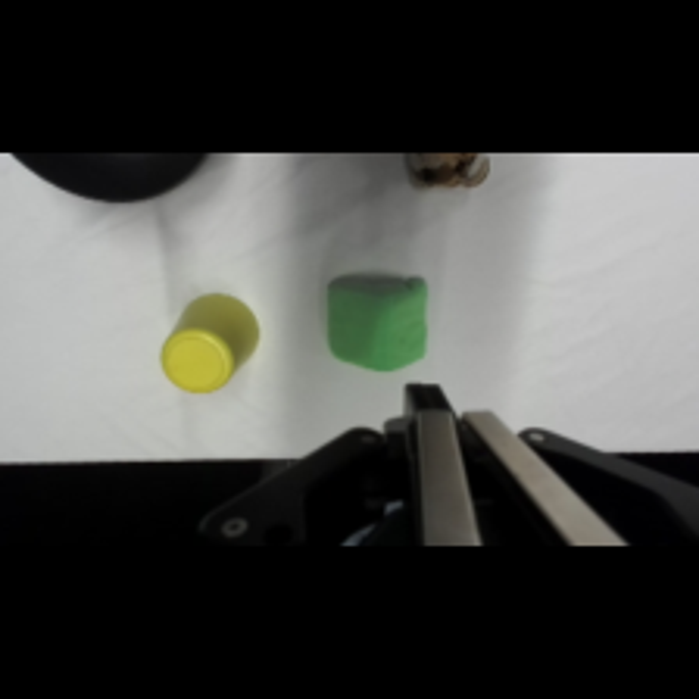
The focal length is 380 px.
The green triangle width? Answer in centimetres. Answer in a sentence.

Side to side, the width of the green triangle is about 9.6 centimeters.

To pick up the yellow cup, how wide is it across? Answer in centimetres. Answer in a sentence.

The span of the yellow cup from edge to edge is 9.6 centimeters.

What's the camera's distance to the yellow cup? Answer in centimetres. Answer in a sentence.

The distance from the camera to the yellow cup is 30.8 centimeters.

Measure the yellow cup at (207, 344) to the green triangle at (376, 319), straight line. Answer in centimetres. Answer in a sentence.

The vector from the yellow cup to the green triangle has a length of 14.9 centimeters.

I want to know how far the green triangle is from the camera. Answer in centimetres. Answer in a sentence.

In camera coordinates, the green triangle has a depth of 35.1 centimeters.

